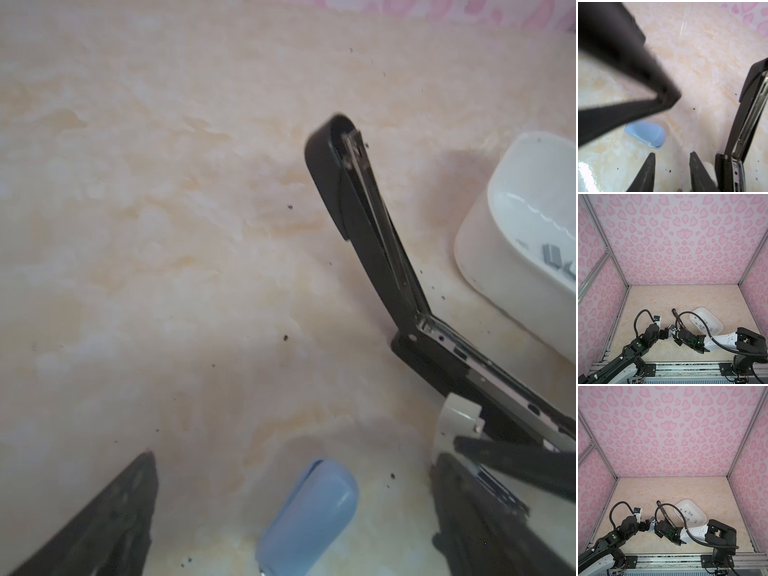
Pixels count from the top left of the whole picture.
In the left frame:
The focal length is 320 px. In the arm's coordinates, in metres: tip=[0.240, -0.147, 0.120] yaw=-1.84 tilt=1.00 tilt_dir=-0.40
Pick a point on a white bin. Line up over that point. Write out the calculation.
White bin: pixel (542, 323)
Going straight down, the gripper lands at: (251, 479)
Offset right in the picture: about 0.223 m
Offset up in the picture: about 0.099 m
Picture right, in the arm's axes = (cos(yaw), sin(yaw)) = (cos(-1.84), sin(-1.84)) = (-0.266, -0.964)
Picture up, in the arm's axes = (-sin(yaw), cos(yaw)) = (0.964, -0.266)
Move = offset right * picture right + offset up * picture up = 0.223 * (-0.266, -0.964) + 0.099 * (0.964, -0.266) = (0.036, -0.241) m
Goal = tip + move = (0.240, -0.147) + (0.036, -0.241) = (0.276, -0.388) m
Distance to move = sqrt(0.036^2 + (-0.241)^2) = 0.244 m
Lined up to begin with (within 0.02 m)? 0.244 >= 0.02, so no
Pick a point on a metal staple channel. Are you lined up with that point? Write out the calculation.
Metal staple channel: pixel (492, 386)
Going straight down, the gripper lands at: (251, 479)
Offset right in the picture: about 0.154 m
Offset up in the picture: about 0.050 m
Picture right, in the arm's axes = (cos(yaw), sin(yaw)) = (cos(-1.84), sin(-1.84)) = (-0.266, -0.964)
Picture up, in the arm's axes = (-sin(yaw), cos(yaw)) = (0.964, -0.266)
Move = offset right * picture right + offset up * picture up = 0.154 * (-0.266, -0.964) + 0.050 * (0.964, -0.266) = (0.007, -0.162) m
Goal = tip + move = (0.240, -0.147) + (0.007, -0.162) = (0.247, -0.309) m
Distance to move = sqrt(0.007^2 + (-0.162)^2) = 0.162 m
Lined up (within 0.02 m)? 0.162 >= 0.02, so no
